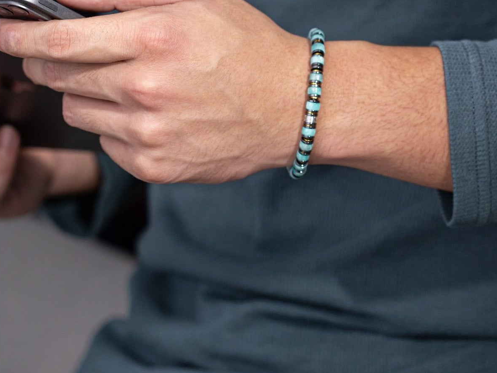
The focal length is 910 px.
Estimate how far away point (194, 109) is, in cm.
39.8
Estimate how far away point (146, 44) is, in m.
0.384
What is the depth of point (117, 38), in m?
0.385
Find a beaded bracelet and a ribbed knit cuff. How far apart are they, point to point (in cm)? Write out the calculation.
Beaded bracelet: pixel (310, 103), depth ≈ 40.6 cm
Ribbed knit cuff: pixel (465, 136), depth ≈ 41.4 cm
Offset across the image ≈ 7.3 cm
Depth offset = 41.4 - 40.6 = 0.8 cm
Distance = √(offset across the image² + depth offset²) = √(7.3² + 0.8²) = 7.3 cm
